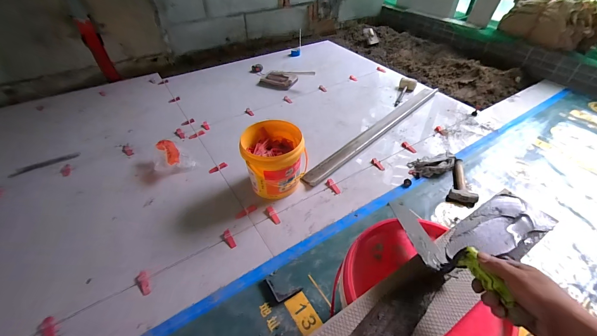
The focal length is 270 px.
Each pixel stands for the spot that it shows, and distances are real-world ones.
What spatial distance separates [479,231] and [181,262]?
85.7 centimetres

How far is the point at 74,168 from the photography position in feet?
4.27

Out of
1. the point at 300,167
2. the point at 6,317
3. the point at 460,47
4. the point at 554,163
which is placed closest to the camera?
the point at 6,317

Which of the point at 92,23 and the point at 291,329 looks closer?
the point at 291,329

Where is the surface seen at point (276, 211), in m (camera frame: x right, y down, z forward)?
(-0.086, 0.174, 1.094)

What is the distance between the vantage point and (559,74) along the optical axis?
1859 mm

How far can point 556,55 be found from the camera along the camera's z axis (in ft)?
6.11

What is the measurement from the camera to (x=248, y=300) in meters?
0.82

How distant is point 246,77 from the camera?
77.55 inches

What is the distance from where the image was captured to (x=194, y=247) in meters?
0.98

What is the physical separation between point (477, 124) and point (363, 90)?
2.331 ft

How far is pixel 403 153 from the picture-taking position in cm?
134.9

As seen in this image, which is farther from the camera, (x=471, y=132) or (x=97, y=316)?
(x=471, y=132)

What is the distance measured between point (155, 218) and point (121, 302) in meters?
0.37

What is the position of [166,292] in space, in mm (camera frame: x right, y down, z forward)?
(-407, 384, 848)

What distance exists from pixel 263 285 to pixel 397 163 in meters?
0.82

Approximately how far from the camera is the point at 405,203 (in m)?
1.11

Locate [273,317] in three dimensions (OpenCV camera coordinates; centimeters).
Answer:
(-7.3, 43.9, 80.6)

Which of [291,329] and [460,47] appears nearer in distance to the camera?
[291,329]

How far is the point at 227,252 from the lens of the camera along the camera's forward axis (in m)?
0.97

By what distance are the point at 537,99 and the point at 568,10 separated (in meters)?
0.59

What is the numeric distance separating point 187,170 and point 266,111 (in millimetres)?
609

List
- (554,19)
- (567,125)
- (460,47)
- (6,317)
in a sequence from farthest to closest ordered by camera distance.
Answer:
(460,47), (554,19), (567,125), (6,317)
